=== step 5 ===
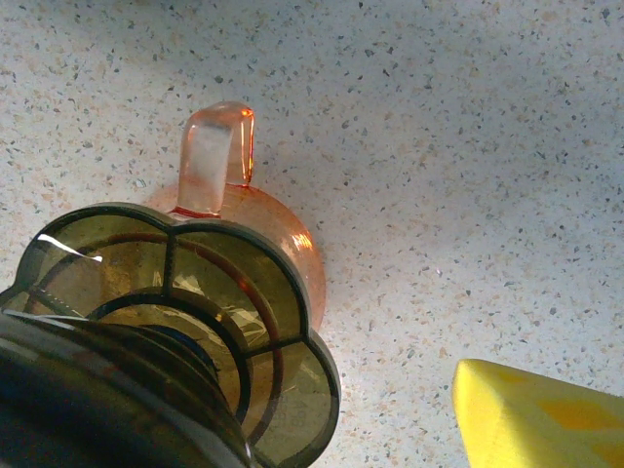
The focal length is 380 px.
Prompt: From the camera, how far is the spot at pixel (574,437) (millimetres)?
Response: Roughly 58 mm from the viewpoint.

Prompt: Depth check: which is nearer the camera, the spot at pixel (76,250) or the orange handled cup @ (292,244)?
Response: I'd say the spot at pixel (76,250).

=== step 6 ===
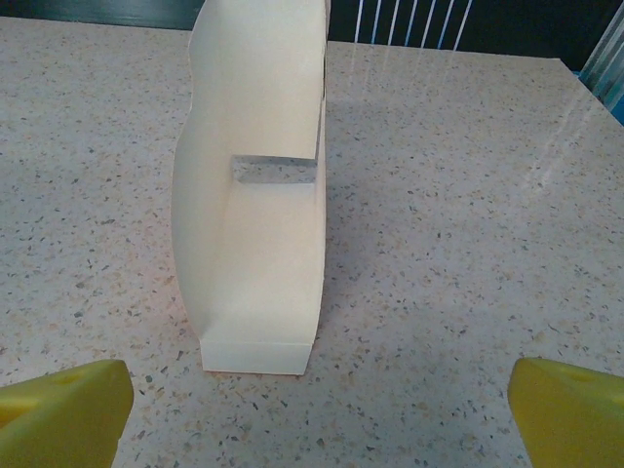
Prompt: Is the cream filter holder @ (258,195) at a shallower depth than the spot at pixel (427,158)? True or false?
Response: true

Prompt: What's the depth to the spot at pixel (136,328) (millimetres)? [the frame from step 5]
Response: The spot at pixel (136,328) sits about 88 mm away.

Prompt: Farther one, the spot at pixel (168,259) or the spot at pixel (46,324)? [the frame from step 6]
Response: The spot at pixel (168,259), by depth.

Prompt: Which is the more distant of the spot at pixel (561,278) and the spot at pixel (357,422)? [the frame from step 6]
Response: That would be the spot at pixel (561,278).

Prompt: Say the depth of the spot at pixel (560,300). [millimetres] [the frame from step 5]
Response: Around 197 mm.

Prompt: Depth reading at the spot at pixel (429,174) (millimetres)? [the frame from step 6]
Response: Roughly 271 mm.

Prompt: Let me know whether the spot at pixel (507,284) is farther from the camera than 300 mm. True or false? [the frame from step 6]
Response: false

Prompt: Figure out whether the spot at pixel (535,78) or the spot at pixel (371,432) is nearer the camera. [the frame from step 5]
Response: The spot at pixel (535,78) is nearer.

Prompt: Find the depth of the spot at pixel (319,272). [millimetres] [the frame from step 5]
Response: Roughly 190 mm from the viewpoint.

